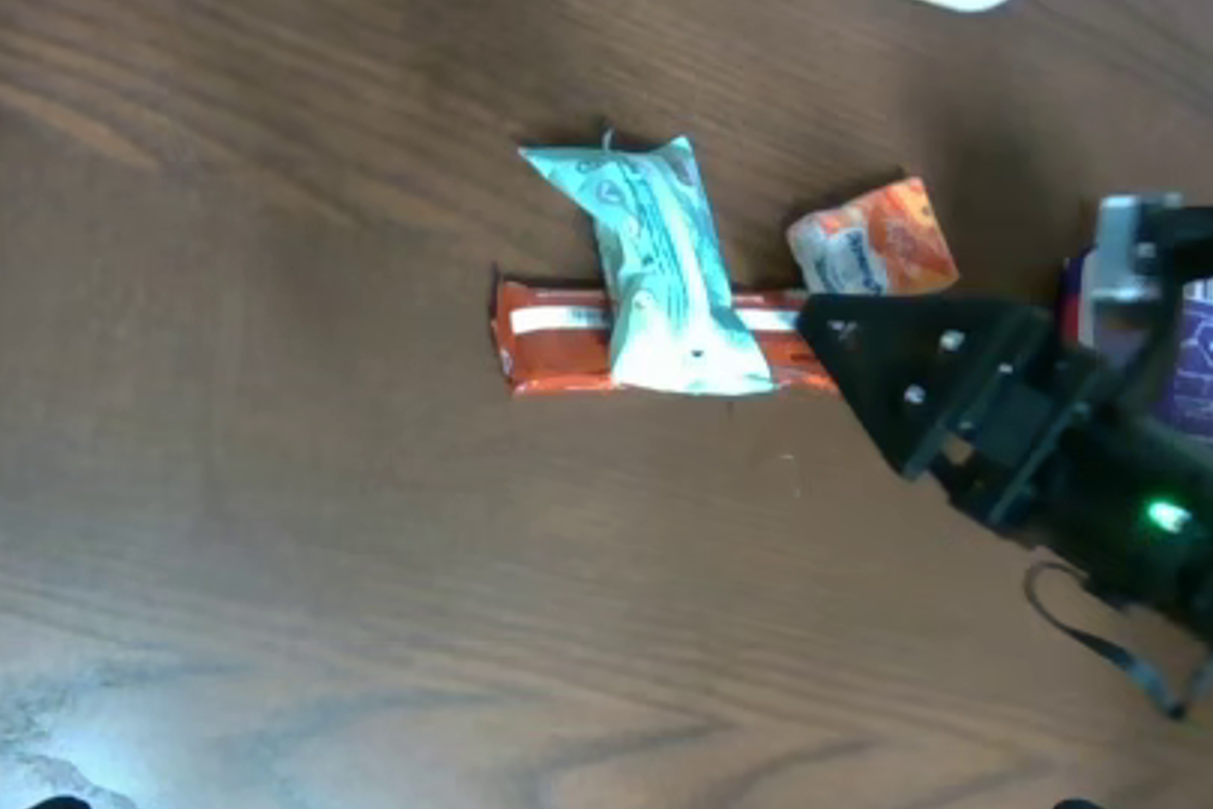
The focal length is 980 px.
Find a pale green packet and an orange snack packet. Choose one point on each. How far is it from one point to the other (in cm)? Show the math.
Pale green packet: pixel (687, 349), depth ≈ 37.7 cm
Orange snack packet: pixel (546, 319), depth ≈ 40.1 cm
Gap in the image plane ≈ 5.7 cm
Depth gap = 40.1 − 37.7 = 2.4 cm
Straight-line distance = √(gap in the image plane² + depth gap²) = √(5.7² + 2.4²) = 6.2 cm
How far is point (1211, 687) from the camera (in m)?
0.55
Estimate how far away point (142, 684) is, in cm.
37.2
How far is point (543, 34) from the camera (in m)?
0.42
